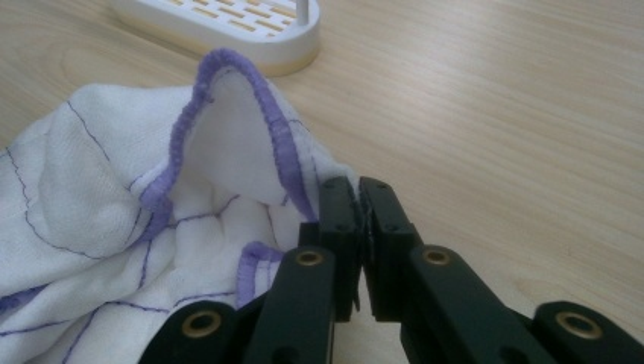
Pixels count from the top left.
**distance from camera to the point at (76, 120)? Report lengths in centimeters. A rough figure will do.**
~11 centimeters.

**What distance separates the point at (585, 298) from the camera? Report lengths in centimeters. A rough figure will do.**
~14 centimeters.

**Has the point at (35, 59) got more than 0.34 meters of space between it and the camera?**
No.

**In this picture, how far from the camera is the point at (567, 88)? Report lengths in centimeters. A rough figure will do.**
~22 centimeters.

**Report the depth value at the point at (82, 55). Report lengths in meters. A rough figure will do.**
~0.22 meters.

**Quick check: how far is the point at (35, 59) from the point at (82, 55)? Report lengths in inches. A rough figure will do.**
~1 inch.

